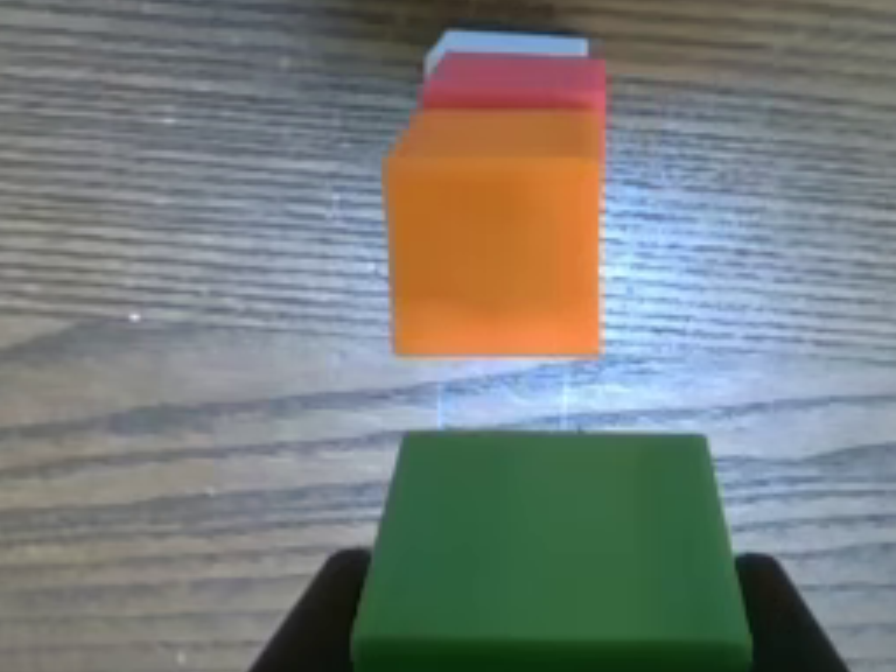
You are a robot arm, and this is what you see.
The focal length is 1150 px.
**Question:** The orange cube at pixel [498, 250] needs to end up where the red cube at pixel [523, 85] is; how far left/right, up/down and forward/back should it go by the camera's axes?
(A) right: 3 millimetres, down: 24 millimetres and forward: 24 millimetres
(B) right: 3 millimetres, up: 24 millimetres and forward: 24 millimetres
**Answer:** B

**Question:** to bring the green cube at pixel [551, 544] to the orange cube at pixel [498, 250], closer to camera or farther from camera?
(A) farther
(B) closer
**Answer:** A

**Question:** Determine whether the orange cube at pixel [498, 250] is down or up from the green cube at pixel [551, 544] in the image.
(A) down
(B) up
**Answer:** B

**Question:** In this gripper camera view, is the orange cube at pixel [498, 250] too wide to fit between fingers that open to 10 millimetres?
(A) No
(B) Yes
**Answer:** B

